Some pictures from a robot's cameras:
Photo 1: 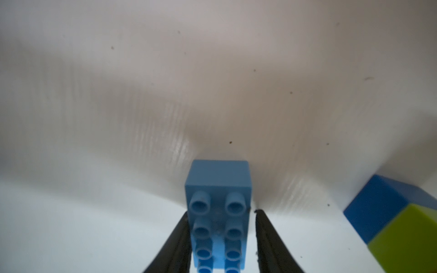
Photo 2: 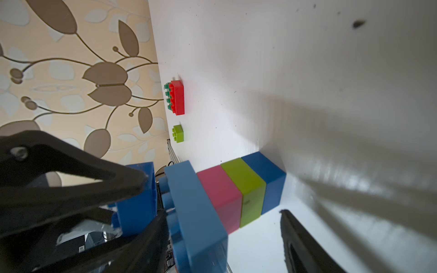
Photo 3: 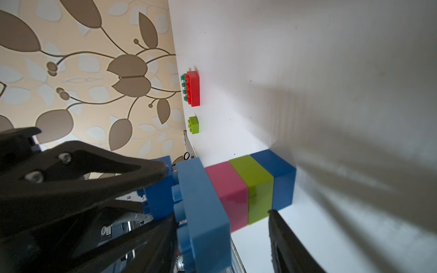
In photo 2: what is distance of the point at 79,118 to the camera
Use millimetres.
577

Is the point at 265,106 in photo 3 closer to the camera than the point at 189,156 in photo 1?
no

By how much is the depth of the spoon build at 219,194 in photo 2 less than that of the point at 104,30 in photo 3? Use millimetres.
486

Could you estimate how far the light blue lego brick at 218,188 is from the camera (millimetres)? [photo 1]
71

